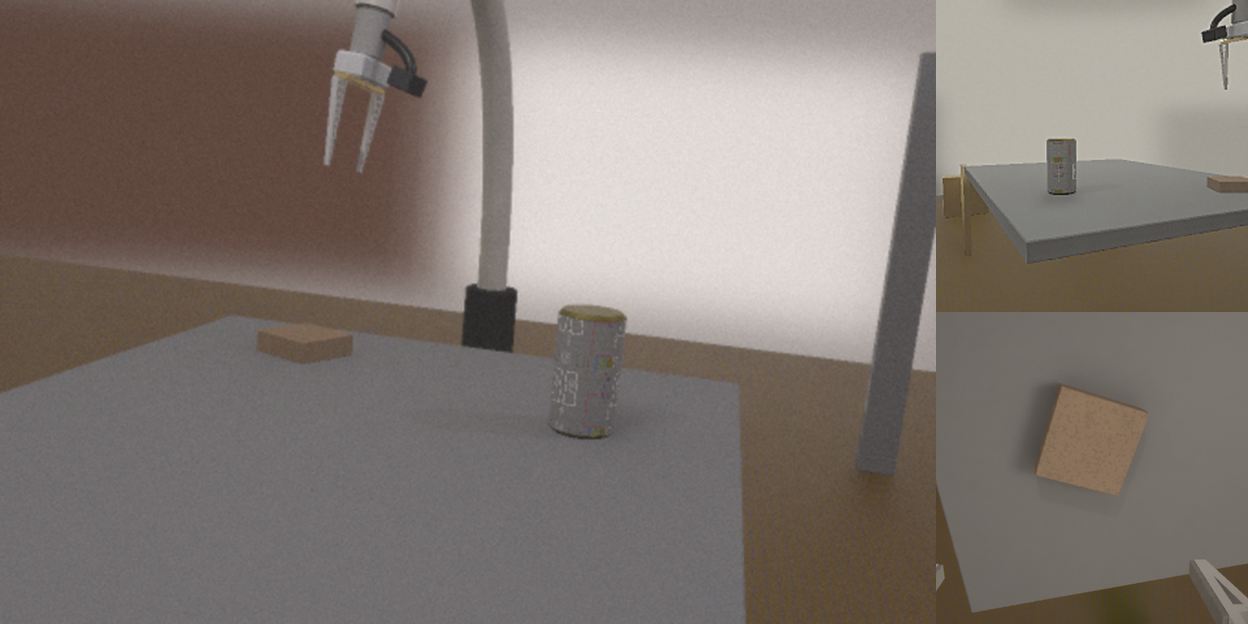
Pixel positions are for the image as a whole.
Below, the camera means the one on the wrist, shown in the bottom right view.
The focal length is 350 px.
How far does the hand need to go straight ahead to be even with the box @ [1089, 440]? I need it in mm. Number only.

203

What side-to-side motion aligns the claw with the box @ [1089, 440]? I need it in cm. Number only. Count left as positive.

-1.2

